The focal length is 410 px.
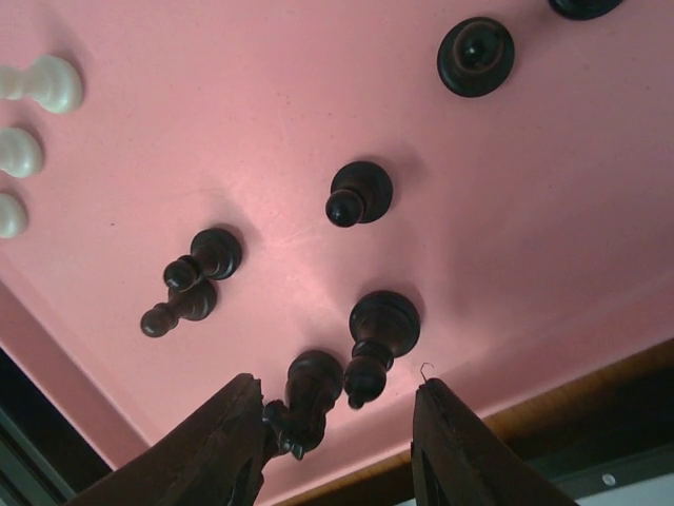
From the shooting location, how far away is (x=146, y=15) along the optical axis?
10.7cm

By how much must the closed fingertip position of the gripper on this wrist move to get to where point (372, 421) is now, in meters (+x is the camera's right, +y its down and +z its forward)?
(0.010, 0.018, 0.032)

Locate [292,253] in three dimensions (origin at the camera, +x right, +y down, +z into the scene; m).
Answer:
(-0.013, 0.000, 0.118)

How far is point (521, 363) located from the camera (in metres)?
0.107

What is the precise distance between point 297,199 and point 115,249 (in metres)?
0.069

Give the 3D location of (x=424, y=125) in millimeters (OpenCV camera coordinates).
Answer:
(21, -30, 97)

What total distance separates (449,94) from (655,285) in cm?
6.4

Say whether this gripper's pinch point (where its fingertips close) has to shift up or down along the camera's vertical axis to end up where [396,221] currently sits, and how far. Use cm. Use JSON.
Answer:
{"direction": "up", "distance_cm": 4.2}

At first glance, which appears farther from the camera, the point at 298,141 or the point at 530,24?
the point at 298,141

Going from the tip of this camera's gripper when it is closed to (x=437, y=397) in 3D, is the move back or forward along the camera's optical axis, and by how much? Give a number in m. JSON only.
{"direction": "back", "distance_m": 0.018}

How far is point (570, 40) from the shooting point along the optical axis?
0.276 feet

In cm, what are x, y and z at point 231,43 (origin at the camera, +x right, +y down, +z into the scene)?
(-2.7, -5.3, 10.4)

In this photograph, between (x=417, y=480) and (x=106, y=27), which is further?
(x=106, y=27)

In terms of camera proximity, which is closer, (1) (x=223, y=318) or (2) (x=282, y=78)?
(2) (x=282, y=78)

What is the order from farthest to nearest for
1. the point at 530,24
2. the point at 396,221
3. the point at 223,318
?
the point at 223,318 → the point at 396,221 → the point at 530,24

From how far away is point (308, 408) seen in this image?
0.110 metres

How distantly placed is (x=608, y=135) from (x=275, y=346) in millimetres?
104

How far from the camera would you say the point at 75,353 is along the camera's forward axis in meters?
0.159

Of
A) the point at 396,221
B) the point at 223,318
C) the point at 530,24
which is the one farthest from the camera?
the point at 223,318

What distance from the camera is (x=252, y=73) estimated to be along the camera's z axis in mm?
105

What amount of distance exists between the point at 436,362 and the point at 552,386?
0.098ft

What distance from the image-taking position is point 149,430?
6.37 inches

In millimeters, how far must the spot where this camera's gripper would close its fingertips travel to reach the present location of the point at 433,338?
33

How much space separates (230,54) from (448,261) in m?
0.077

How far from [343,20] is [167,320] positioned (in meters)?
0.090

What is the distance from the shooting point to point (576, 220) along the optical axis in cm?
9.5

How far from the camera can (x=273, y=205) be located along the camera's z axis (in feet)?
0.377
